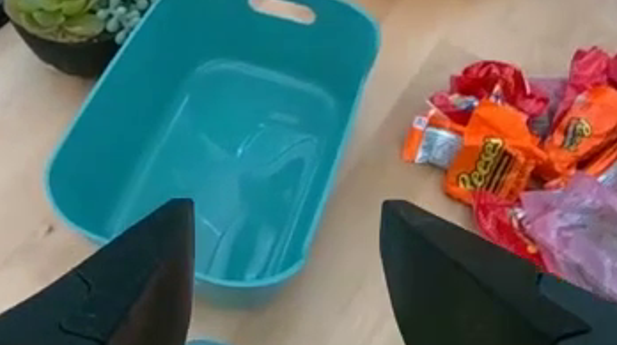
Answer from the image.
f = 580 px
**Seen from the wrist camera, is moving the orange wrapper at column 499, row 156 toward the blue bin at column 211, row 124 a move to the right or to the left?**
left

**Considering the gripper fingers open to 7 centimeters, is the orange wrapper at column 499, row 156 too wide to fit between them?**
no

